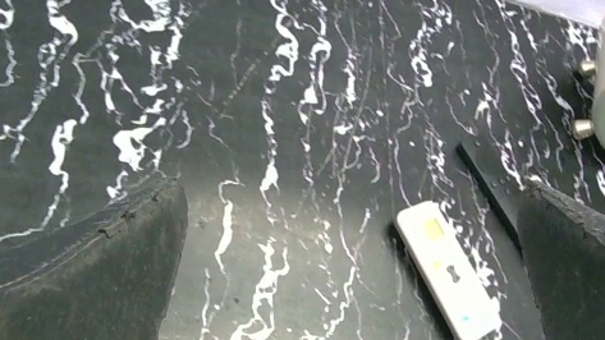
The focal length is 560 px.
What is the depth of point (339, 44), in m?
0.641
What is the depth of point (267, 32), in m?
0.608
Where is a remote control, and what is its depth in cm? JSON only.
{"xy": [462, 298], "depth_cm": 50.4}
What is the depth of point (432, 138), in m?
0.622
